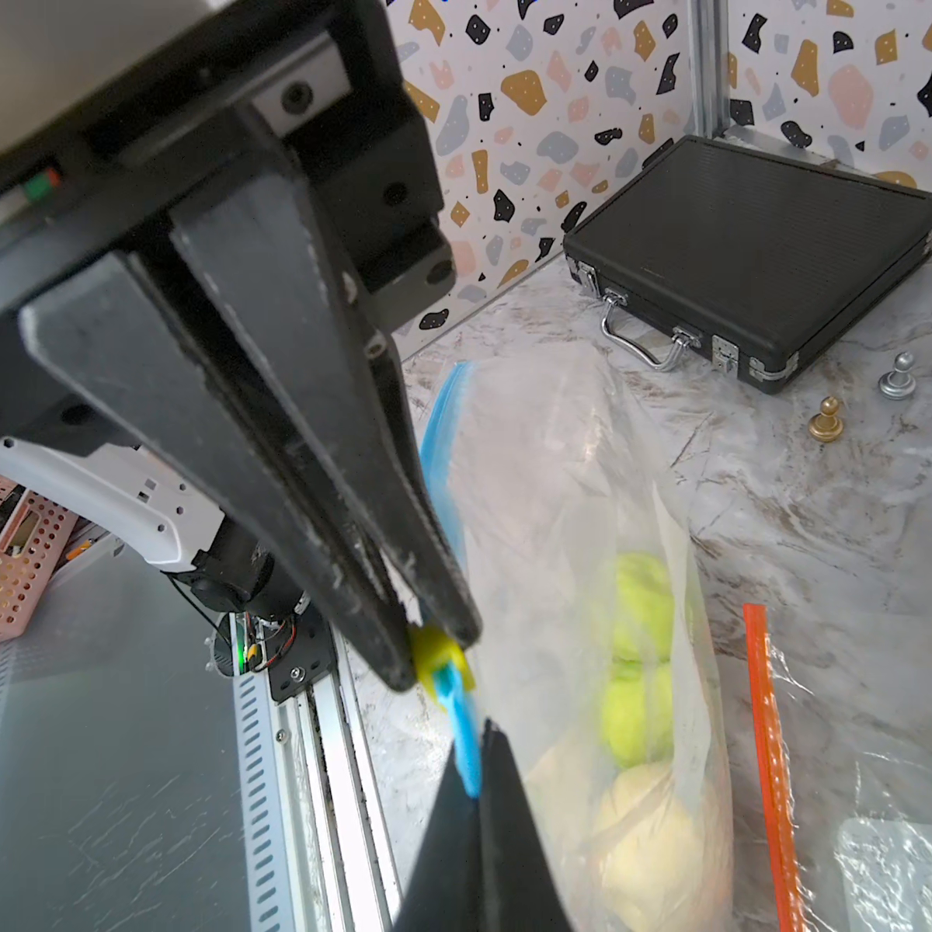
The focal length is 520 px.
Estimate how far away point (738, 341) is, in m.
0.456
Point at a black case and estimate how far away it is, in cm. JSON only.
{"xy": [748, 247], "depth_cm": 49.6}
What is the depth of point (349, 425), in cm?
7.8
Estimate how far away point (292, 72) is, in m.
0.083
